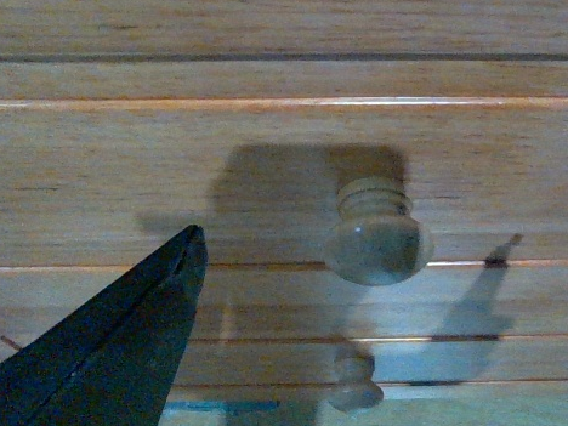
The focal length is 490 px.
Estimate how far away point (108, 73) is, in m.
0.083
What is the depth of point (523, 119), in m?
0.095
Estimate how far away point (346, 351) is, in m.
0.200
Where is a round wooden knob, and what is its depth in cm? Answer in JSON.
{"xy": [376, 246], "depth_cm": 10.2}
